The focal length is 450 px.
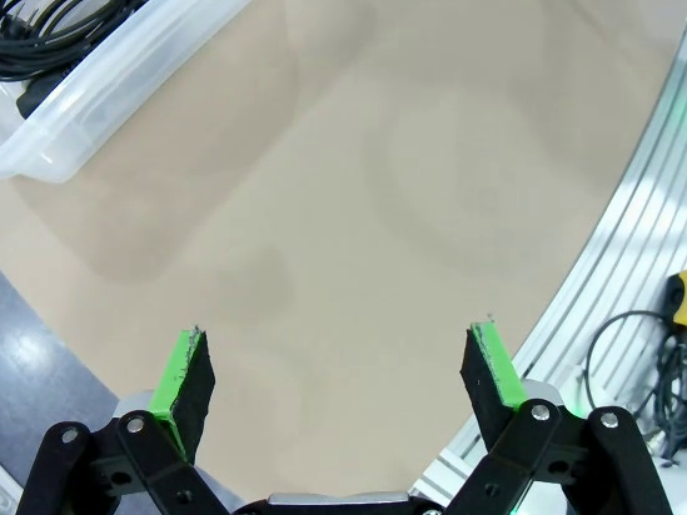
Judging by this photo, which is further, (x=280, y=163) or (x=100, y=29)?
(x=280, y=163)

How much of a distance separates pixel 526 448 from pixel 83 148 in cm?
34.7

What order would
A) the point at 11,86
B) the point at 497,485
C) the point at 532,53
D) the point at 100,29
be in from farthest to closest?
1. the point at 532,53
2. the point at 11,86
3. the point at 100,29
4. the point at 497,485

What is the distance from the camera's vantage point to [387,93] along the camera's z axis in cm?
37.0

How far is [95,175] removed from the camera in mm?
330

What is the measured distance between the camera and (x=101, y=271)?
32.3 centimetres

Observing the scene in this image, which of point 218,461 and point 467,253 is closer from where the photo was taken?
point 218,461

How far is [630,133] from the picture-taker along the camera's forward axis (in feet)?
1.332

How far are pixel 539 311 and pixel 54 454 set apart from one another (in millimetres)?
372

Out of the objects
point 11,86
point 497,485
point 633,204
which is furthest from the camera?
point 633,204

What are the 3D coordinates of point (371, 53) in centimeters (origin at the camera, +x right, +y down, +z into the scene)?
(2.5, -18.1, 37.3)

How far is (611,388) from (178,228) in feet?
1.856

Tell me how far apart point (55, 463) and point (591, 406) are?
596 mm

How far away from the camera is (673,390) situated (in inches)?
21.20

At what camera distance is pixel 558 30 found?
408 millimetres

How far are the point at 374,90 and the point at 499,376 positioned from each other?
31.2 centimetres

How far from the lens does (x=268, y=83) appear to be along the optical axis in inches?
14.08

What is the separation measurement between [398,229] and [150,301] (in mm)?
202

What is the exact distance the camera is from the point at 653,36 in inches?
17.09

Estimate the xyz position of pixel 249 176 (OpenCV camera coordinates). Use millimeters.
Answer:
(-74, -63, 347)

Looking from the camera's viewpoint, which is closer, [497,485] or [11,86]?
[497,485]

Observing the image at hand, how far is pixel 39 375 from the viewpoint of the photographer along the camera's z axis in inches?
43.26

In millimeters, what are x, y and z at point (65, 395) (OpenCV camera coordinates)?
(-807, 404, 1105)
